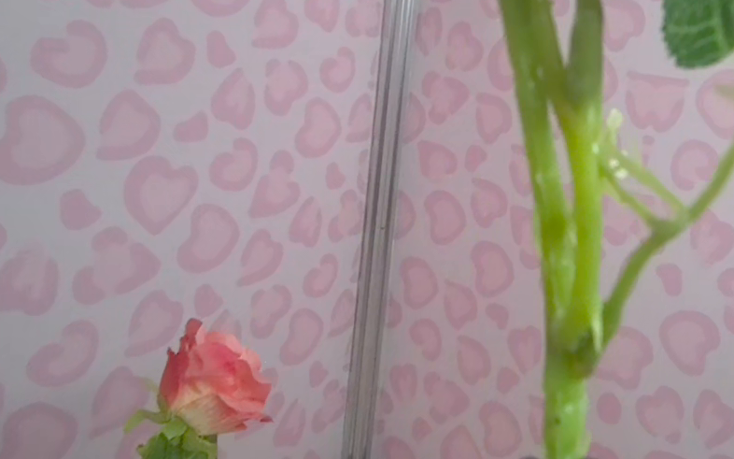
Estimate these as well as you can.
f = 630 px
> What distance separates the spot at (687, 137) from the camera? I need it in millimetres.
The estimated depth of the spot at (687, 137) from the camera is 645 millimetres.
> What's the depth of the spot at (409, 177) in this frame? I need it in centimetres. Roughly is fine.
The depth of the spot at (409, 177) is 93 centimetres.
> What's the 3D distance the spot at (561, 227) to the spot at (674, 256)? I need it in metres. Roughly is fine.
From the spot at (561, 227) to the spot at (674, 256) it is 0.68 metres.
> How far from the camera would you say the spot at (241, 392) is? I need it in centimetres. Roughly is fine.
The spot at (241, 392) lies at roughly 46 centimetres from the camera.
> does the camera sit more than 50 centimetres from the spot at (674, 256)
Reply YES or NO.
YES
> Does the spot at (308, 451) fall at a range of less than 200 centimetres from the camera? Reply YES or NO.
YES
